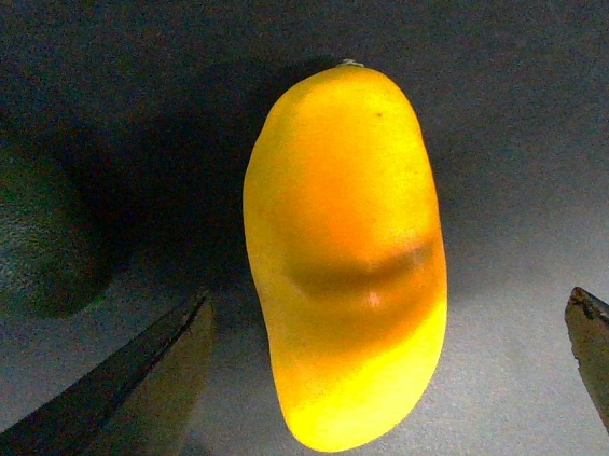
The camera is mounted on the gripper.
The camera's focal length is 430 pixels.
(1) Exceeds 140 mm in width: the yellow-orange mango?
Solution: no
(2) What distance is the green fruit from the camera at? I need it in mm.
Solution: Maybe 120 mm.
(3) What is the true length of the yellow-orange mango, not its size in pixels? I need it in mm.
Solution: around 106 mm
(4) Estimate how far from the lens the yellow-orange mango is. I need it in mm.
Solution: Roughly 110 mm from the viewpoint.
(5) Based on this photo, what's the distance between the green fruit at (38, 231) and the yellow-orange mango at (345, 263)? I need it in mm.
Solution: I get 88 mm.
